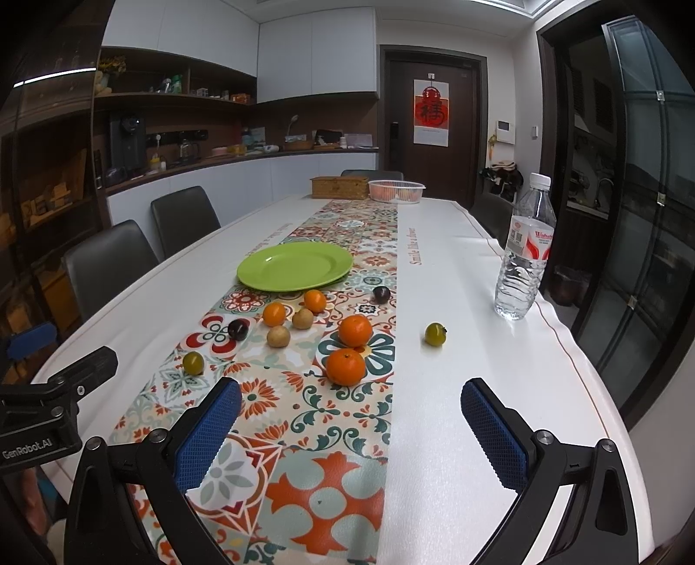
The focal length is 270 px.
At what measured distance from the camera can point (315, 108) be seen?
195.4cm

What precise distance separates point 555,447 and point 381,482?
0.17m

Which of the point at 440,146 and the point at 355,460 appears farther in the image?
the point at 440,146

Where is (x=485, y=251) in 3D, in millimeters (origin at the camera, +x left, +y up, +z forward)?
(-344, 123, 622)

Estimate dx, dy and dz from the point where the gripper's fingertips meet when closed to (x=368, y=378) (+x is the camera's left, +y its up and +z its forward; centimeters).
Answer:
(-1.7, -4.9, 15.1)

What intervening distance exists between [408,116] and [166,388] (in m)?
2.66

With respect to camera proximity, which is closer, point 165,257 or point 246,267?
point 246,267

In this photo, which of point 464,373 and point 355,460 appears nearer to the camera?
point 355,460

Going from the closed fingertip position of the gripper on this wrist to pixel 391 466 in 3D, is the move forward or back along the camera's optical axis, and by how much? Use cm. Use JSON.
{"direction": "forward", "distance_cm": 6.2}

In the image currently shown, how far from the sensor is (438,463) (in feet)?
0.62

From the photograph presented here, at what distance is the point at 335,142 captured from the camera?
80.17 inches

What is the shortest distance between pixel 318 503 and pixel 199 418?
14.8cm

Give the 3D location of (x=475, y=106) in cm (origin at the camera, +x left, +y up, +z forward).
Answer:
(-116.0, 181.2, 183.0)

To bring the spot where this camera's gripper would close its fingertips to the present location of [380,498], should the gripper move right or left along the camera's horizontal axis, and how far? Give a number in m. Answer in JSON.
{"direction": "right", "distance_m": 0.022}

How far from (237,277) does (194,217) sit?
0.92m

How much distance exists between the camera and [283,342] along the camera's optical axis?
0.31 meters

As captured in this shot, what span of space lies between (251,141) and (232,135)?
9.02 inches

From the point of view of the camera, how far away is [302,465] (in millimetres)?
191

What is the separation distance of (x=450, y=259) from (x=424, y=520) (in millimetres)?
521

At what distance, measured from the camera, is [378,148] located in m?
2.02

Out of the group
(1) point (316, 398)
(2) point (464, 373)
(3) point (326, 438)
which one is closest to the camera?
(3) point (326, 438)

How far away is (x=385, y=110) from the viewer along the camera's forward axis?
6.405 feet

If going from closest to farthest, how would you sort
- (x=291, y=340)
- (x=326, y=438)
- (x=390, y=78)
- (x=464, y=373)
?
1. (x=326, y=438)
2. (x=464, y=373)
3. (x=291, y=340)
4. (x=390, y=78)

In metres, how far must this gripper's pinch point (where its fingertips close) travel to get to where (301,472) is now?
0.13

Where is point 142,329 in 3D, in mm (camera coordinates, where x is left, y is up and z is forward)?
(347, -49, 342)

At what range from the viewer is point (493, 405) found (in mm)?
83

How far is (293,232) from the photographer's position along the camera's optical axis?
73.6cm
